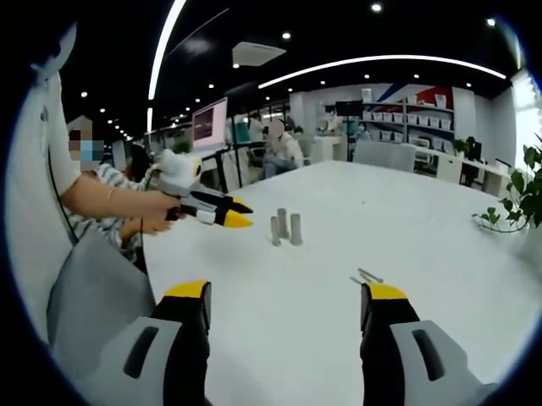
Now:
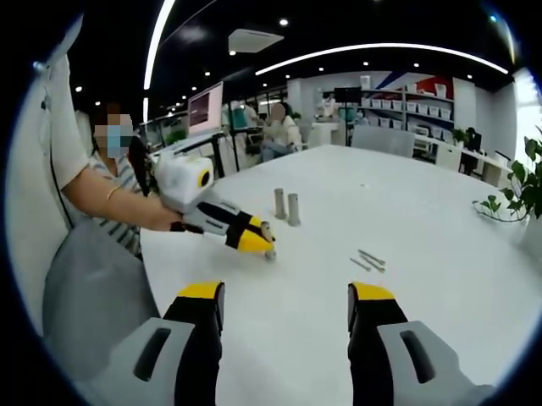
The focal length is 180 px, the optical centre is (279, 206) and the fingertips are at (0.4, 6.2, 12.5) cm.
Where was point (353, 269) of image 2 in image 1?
[353, 287]
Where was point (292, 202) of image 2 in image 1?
[294, 222]
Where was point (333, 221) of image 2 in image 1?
[334, 239]
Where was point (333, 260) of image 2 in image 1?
[333, 278]
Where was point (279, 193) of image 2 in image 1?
[282, 213]
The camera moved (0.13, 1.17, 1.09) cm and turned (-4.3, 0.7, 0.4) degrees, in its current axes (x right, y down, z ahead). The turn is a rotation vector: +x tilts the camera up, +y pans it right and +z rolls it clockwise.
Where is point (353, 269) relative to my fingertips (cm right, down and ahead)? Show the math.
In image 1: (353, 287)
Lens distortion: too large to triangulate
Depth by eye ≈ 24.4 cm
Right of the camera ≈ 11.2 cm
Down from the camera ≈ 9.5 cm
Offset = (right, down, depth) − fingertips = (11.2, 9.5, 24.4) − (0.4, 6.2, 12.5) = (10.8, 3.3, 11.9) cm
Between the fingers? no
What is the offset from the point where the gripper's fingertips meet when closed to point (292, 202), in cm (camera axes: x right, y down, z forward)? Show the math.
In image 1: (294, 222)
Lens distortion: small
With the camera's turn undone = (294, 222) rotated by (4.3, -0.7, -0.4) degrees = (292, 208)
Shift in y = 208 − 202 = 6 px, too small to triangulate
Depth by eye ≈ 34.0 cm
Right of the camera = (x − centre x) × depth / focal length = (292 − 279) × 34.0 / 180 = 2.5 cm
Down from the camera = (y − centre y) × depth / focal length = (202 − 206) × 34.0 / 180 = -0.8 cm
Offset = (right, down, depth) − fingertips = (2.5, -0.8, 34.0) − (0.4, 6.2, 12.5) = (2.1, -7.0, 21.5) cm
Between the fingers? no
